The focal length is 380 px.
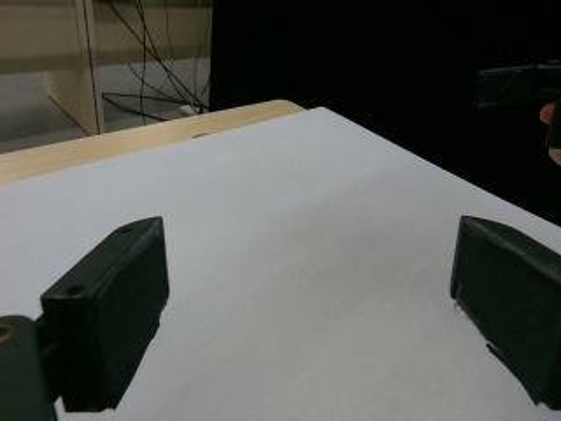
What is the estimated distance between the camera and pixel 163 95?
84.17 inches

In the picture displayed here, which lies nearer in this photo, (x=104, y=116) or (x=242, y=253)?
(x=242, y=253)

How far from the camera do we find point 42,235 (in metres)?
0.345

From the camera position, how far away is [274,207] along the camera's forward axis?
44.4cm

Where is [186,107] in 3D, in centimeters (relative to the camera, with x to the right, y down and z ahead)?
(-52.4, -57.4, 212.9)

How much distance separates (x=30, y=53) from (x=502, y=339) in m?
1.795

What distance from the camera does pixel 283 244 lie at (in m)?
0.394

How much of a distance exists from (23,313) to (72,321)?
0.280 metres

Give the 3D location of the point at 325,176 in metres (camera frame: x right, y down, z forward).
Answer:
(0.061, -0.047, 0.523)

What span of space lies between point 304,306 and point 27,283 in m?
0.227

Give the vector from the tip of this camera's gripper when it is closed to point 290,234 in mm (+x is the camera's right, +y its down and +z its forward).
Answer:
(1, 18, 297)

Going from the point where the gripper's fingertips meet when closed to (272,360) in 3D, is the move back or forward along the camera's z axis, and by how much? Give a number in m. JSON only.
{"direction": "forward", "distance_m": 0.172}

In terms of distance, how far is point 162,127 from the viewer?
1.958 ft

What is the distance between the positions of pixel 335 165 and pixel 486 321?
1.575 feet

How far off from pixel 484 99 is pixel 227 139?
1.214ft

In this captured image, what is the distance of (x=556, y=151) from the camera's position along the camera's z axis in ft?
0.825

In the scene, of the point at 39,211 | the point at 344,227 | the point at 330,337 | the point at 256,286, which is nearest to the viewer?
the point at 330,337

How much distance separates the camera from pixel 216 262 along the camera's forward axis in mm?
357

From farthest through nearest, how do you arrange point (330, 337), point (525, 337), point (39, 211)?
point (39, 211), point (330, 337), point (525, 337)

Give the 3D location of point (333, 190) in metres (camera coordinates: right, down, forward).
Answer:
(0.070, -0.026, 0.499)

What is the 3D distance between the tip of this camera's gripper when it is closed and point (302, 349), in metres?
0.211

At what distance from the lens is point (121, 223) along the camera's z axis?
37.7 centimetres

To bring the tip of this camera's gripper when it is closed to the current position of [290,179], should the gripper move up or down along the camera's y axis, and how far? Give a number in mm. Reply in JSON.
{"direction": "up", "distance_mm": 48}

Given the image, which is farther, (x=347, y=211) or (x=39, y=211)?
(x=347, y=211)

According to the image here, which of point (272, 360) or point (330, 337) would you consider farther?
point (330, 337)

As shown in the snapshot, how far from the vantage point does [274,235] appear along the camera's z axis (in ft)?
1.324

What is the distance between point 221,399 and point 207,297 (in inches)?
3.50
